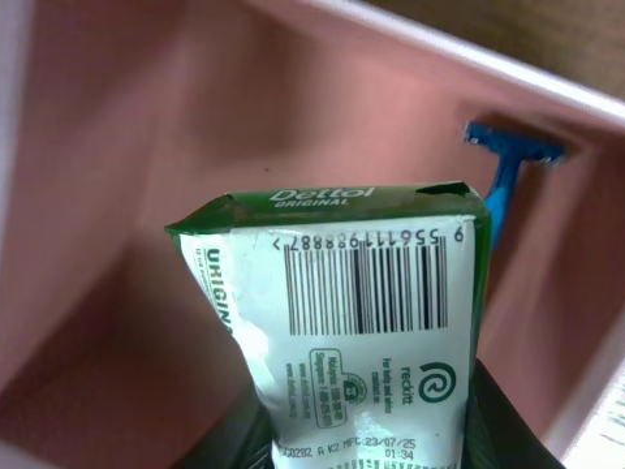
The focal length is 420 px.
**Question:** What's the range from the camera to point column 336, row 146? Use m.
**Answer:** Roughly 0.196m from the viewpoint.

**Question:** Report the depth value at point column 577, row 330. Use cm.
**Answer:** Point column 577, row 330 sits about 13.0cm away.

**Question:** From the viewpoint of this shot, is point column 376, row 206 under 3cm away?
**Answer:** no

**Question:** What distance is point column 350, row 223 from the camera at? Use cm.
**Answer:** It's roughly 6.4cm from the lens.

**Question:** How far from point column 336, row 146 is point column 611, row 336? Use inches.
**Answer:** My estimate is 5.2in.

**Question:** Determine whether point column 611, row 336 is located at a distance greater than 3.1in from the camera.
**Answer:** yes

